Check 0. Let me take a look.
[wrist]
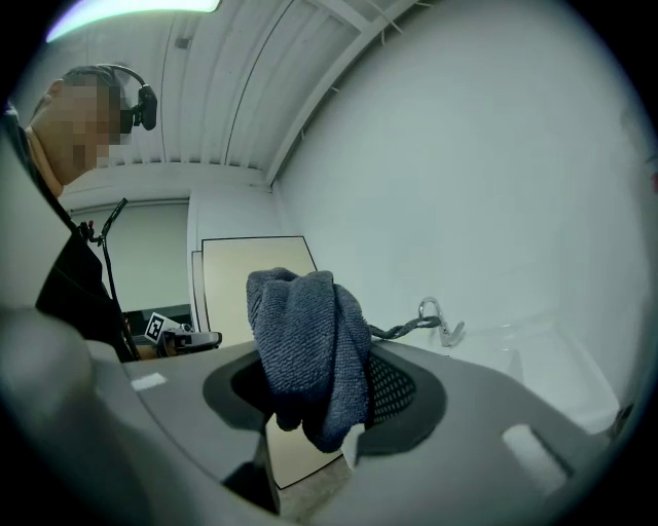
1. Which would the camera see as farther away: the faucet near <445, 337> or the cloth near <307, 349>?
The faucet.
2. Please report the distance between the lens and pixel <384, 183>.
Around 84.3cm.
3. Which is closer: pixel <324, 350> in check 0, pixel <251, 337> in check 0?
Pixel <324, 350> in check 0.
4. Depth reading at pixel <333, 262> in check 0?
Around 124.8cm.
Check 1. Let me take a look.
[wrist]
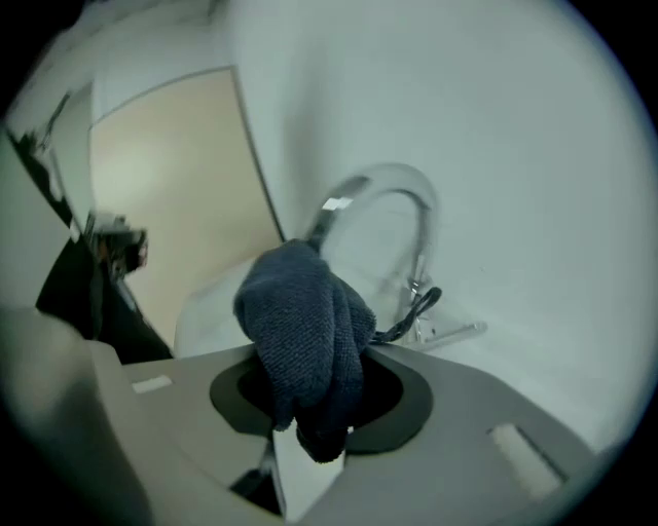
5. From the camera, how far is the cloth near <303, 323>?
Around 6.5cm.
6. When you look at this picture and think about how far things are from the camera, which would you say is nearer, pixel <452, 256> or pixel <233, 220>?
Pixel <452, 256>.
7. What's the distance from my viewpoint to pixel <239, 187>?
Around 72.2cm.
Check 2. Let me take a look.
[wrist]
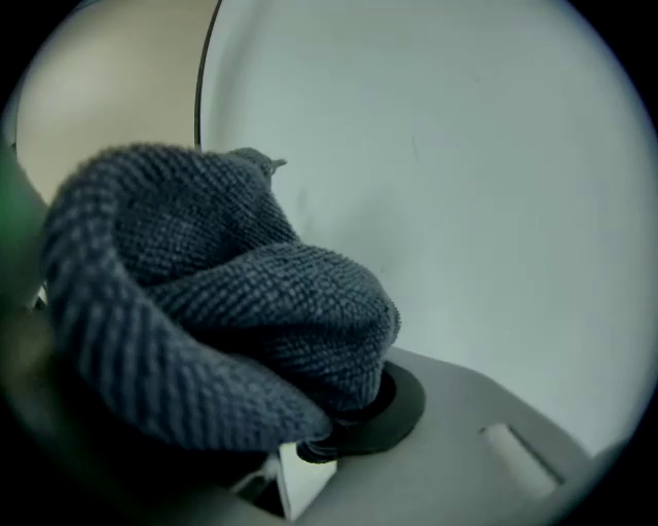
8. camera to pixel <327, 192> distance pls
Around 12.6cm.
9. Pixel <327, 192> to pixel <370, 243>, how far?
Around 5.7cm.
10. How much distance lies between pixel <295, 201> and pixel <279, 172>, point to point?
Around 4.4cm.
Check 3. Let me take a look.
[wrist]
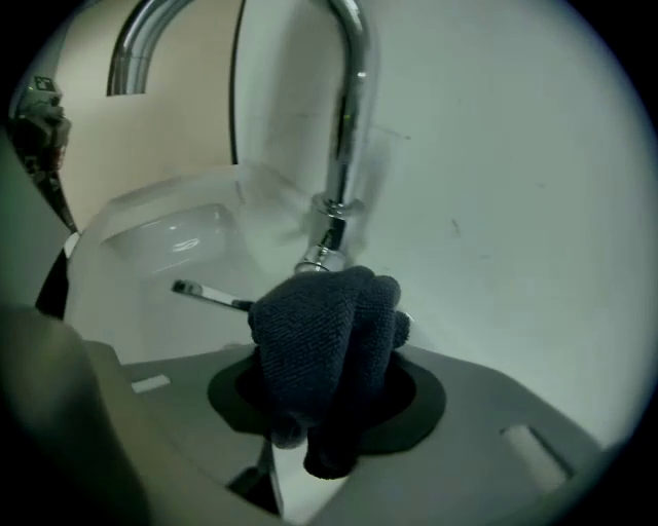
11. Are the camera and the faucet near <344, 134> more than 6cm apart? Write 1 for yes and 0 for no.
1
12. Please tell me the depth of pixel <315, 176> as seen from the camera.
Around 22.9cm.
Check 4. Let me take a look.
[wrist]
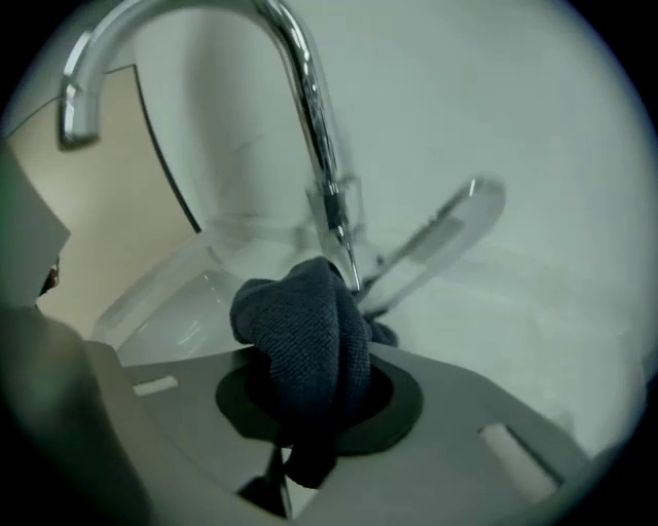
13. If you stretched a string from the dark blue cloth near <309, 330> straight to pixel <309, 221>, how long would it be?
Around 20.5cm.
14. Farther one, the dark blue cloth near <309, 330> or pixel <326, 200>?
Pixel <326, 200>.
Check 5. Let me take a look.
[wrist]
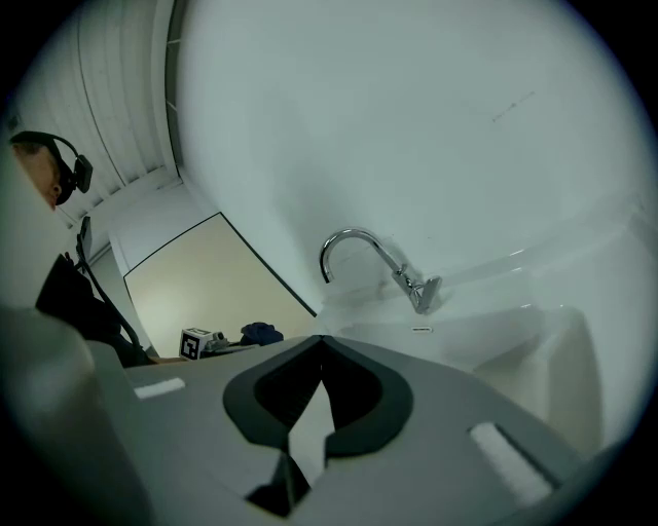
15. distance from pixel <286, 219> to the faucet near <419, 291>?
Around 51.3cm.
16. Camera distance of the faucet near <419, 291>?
Around 29.2cm.
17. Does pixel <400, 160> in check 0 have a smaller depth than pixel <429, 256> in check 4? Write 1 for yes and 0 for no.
0
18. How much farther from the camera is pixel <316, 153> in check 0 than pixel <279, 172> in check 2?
113.0cm.
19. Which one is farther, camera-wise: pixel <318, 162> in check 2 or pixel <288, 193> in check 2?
Pixel <288, 193> in check 2.
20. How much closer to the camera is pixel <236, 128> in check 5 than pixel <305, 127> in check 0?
95.1cm.
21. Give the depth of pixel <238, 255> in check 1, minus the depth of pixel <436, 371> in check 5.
73.7cm.
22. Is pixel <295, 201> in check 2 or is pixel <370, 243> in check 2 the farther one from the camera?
Pixel <295, 201> in check 2.
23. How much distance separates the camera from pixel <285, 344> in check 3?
Around 6.2cm.
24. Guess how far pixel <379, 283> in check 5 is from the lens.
Around 48.1cm.
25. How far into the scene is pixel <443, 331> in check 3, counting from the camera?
Around 13.0cm.
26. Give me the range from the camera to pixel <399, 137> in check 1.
Around 18.9cm.
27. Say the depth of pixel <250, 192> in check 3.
Around 32.7cm.
